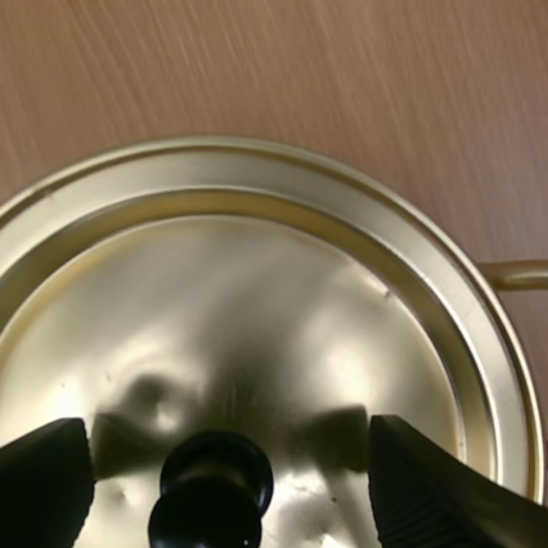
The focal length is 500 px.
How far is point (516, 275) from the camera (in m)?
0.127
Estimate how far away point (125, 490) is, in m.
0.135
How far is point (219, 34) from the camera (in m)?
0.195
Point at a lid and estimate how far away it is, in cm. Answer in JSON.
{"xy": [180, 288], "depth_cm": 13.7}
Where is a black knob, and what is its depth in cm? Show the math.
Position in the image: (215, 481)
Edge pixels: (161, 495), (260, 519)
Size in the image = √((260 − 161)² + (519 − 495)²) = 102 px
Real size ≈ 2.0 cm
Distance = focal length × real size / size in the image = 500 × 2.0 / 102 = 9.8 cm
